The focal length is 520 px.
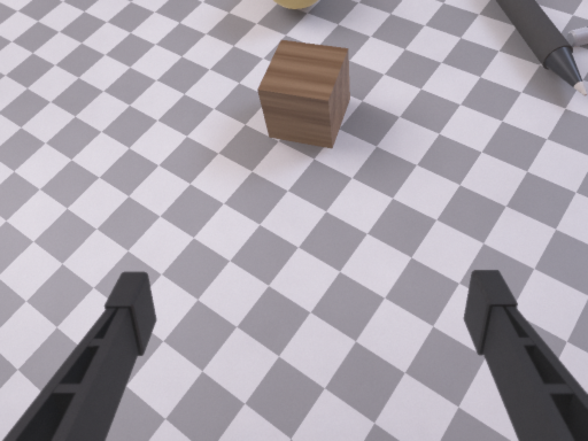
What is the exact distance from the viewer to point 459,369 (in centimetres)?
19.4

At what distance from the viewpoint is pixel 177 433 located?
19.4cm

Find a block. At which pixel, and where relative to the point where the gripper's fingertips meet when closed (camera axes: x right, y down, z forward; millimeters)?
[306, 93], offset (1, -77, 83)

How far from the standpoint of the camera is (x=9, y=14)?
1.126 feet

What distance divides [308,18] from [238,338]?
19.4 centimetres

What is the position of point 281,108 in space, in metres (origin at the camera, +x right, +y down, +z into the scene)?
(-0.006, -0.052, 0.240)

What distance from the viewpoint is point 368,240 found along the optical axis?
226 millimetres

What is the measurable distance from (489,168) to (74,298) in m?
0.195

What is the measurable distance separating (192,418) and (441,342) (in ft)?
0.324

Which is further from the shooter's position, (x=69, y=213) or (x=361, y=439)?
(x=69, y=213)

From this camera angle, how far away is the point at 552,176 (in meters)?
0.232

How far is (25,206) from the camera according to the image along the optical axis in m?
0.259

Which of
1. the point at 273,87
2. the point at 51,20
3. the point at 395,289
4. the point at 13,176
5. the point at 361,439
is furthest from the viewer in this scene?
the point at 51,20

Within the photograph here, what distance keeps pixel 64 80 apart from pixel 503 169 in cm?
24.4

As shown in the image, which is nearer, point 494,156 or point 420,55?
point 494,156

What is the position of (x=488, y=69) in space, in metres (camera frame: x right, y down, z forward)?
(0.100, -0.078, 0.269)

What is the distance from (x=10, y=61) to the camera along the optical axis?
1.044 feet

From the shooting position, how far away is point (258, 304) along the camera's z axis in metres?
0.217

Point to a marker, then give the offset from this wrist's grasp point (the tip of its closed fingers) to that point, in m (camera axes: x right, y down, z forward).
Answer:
[543, 39], offset (0.119, -0.110, 0.111)
